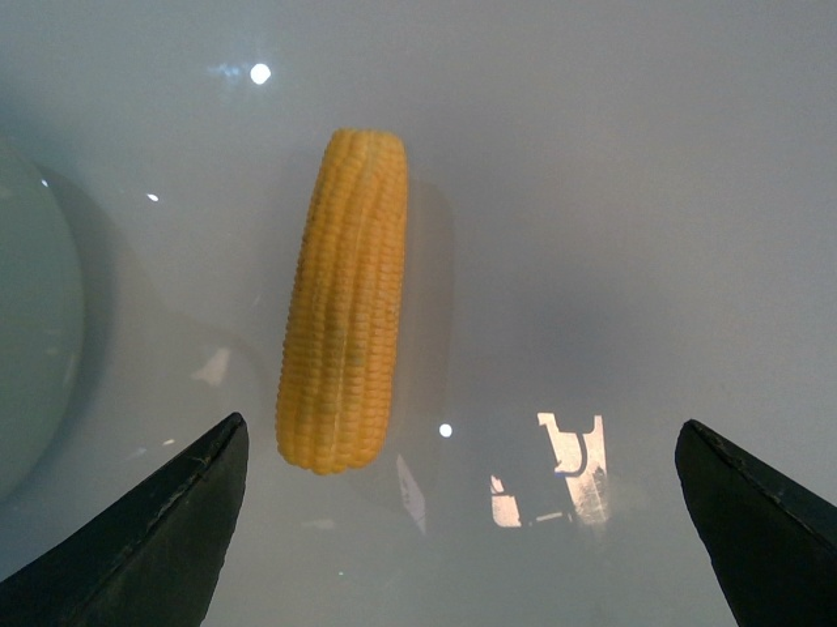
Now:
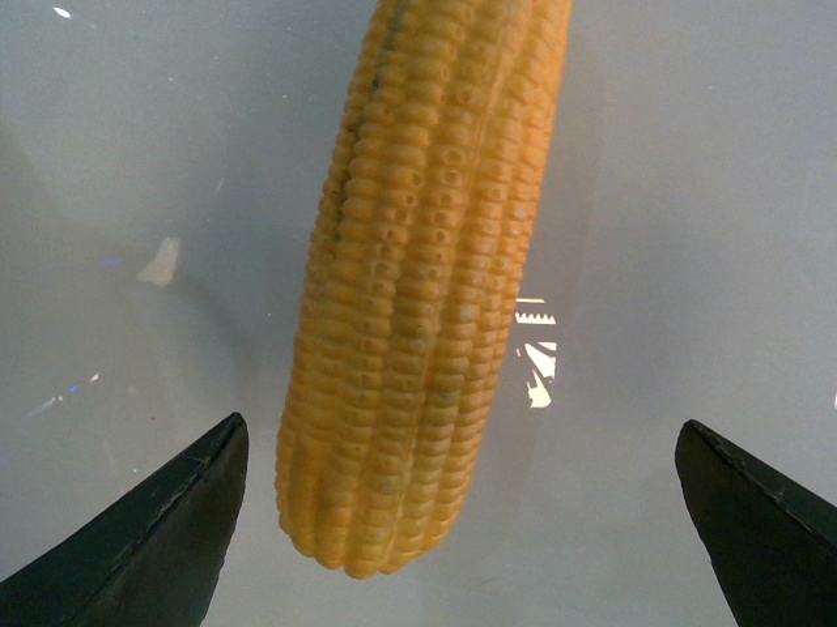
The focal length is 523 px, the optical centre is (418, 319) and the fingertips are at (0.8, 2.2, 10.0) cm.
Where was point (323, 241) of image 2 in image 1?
[295, 293]
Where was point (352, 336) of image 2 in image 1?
[307, 333]
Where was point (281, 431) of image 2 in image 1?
[278, 394]
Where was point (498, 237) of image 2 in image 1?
[375, 280]
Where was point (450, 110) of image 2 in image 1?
[344, 226]
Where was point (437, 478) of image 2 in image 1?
[358, 410]
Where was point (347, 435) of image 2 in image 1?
[306, 383]
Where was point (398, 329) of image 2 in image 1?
[327, 327]
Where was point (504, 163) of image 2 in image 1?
[372, 246]
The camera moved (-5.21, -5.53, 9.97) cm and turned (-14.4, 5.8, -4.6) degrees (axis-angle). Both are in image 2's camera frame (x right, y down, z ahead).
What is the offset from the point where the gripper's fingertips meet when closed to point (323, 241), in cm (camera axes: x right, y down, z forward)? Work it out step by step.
Match in image 1: (295, 293)
Lens distortion: small
Corrected for the turn = (295, 293) rotated by (14.4, -5.8, 4.6) degrees = (238, 141)
Shift in y = 141 − 241 = -100 px
Pixels from centre = 141 − 319 = -178 px
Depth = (focal length × move down − pixels from centre × move ahead) ÷ shift = (523 × (-5.53) − (-178) × 9.97) ÷ (-100) = (-2892.19 − (-1774.66)) ÷ (-100) = -1117.53 ÷ (-100) = 11.2 cm
Right of the camera = (x − centre x) × depth ÷ focal length = (323 − 418) × 11.2 ÷ 523 = -2.0 cm
Down from the camera = (y − centre y) × depth ÷ focal length = (241 − 319) × 11.2 ÷ 523 = -1.7 cm
Offset = (right, down, depth) − fingertips = (-2.0, -1.7, 11.2) − (0.8, 2.2, 10.0) = (-2.8, -3.9, 1.2) cm
Would the fingertips close on that exact spot? no
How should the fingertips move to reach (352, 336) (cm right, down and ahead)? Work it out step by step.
Match in image 1: (307, 333)
Lens distortion: small
Corrected for the turn = (307, 333) rotated by (14.4, -5.8, 4.6) degrees = (251, 186)
Shift in y = 186 − 336 = -150 px
Pixels from centre = 186 − 319 = -133 px
Depth = (focal length × move down − pixels from centre × move ahead) ÷ shift = (523 × (-5.53) − (-133) × 9.97) ÷ (-150) = (-2892.19 − (-1326.01)) ÷ (-150) = -1566.18 ÷ (-150) = 10.4 cm
Right of the camera = (x − centre x) × depth ÷ focal length = (352 − 418) × 10.4 ÷ 523 = -1.3 cm
Down from the camera = (y − centre y) × depth ÷ focal length = (336 − 319) × 10.4 ÷ 523 = 0.3 cm
Offset = (right, down, depth) − fingertips = (-1.3, 0.3, 10.4) − (0.8, 2.2, 10.0) = (-2.1, -1.9, 0.4) cm
Would the fingertips close on that exact spot? maybe
